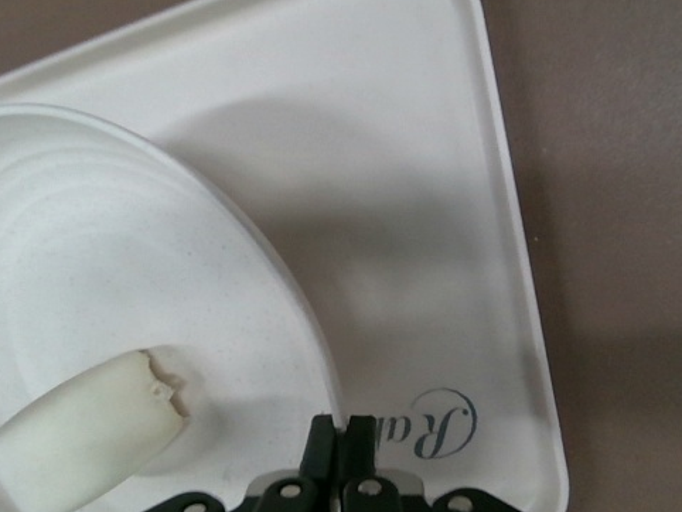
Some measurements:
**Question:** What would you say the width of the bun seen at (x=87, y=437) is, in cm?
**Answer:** Looks like 3.6 centimetres.

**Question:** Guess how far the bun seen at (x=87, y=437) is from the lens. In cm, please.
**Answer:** Somewhere near 16.9 centimetres.

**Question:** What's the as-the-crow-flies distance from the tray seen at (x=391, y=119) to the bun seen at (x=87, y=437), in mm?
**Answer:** That's roughly 143 millimetres.

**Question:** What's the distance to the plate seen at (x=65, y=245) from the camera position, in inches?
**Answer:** Estimated at 7.2 inches.

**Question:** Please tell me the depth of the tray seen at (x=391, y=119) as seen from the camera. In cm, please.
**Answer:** It's roughly 19.3 centimetres from the lens.

